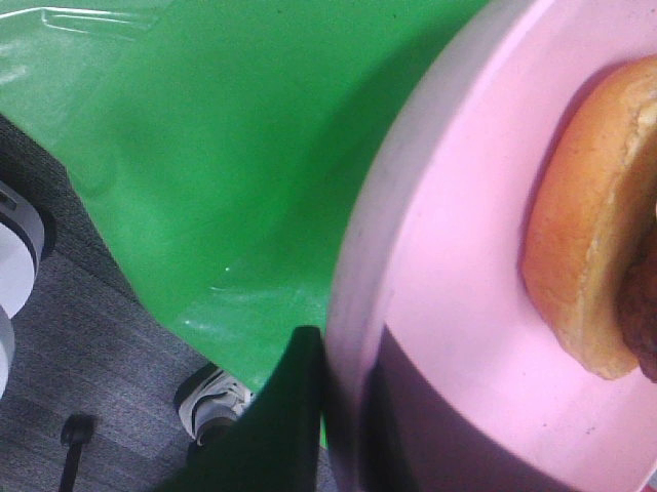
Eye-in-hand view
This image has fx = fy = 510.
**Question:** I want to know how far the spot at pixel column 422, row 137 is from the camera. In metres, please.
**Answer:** 0.087 metres.

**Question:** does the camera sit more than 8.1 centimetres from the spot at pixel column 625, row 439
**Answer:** Yes.

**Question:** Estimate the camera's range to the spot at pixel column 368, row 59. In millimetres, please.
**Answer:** Maybe 195 millimetres.

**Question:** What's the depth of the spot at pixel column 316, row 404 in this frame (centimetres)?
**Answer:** It's 8.5 centimetres away.

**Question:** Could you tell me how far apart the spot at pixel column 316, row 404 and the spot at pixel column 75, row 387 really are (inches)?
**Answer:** I get 39.4 inches.

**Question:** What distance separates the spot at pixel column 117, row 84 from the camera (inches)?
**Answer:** Close to 6.9 inches.

